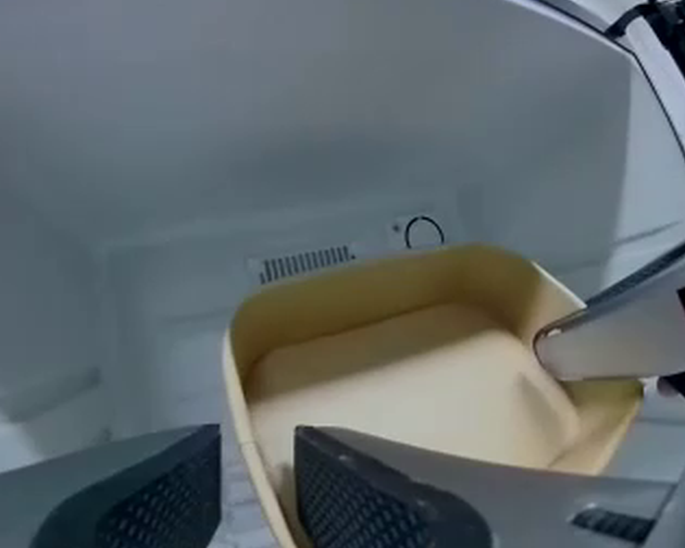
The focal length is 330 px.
Weighing point (168, 342) against point (364, 318) for camera distance, the nearer is point (364, 318).
Point (544, 225) is at a depth of 26.8 centimeters.
Point (385, 422) lies at roughly 14.1 centimeters from the camera.
The distance of point (242, 81) from point (364, 318) is about 11.6 centimeters.
In the real scene, point (383, 107) and point (529, 318) are separated by 13.5 centimeters, point to point.
Seen from the camera, point (383, 107) lies at a depth of 15.8 centimeters.
